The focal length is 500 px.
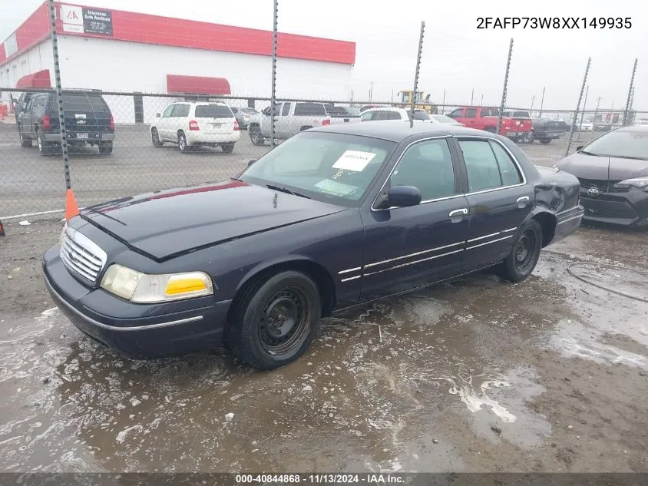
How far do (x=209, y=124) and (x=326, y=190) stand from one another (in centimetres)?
1217

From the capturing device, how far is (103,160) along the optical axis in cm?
1282

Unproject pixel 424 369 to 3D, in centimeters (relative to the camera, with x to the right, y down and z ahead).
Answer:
(70, 87, 343)

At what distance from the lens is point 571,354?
12.3 feet

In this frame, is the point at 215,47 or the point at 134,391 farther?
the point at 215,47

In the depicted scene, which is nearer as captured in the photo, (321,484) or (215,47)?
(321,484)

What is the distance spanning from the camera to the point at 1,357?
335 centimetres

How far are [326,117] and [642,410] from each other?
15.9 meters

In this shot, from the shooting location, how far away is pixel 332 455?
2.56 m

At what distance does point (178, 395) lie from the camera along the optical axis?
9.89 feet

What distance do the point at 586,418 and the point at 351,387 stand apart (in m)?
1.42

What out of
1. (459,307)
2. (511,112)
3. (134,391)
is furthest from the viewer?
(511,112)

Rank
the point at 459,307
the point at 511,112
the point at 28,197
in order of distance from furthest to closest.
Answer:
the point at 511,112 > the point at 28,197 > the point at 459,307

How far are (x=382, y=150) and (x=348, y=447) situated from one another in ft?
7.39

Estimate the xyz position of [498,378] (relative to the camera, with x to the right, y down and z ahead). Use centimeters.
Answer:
(118, 92, 337)

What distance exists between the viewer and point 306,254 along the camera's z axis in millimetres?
3223

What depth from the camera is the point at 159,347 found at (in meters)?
2.80

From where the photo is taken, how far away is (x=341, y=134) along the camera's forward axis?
432 cm

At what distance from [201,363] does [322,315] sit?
899 mm

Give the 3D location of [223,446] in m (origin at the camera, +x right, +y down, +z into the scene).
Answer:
(-0.53, 1.06, 2.60)

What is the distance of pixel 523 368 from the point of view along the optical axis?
352cm

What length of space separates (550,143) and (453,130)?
24.7 metres

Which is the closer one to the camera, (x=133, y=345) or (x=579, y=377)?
(x=133, y=345)
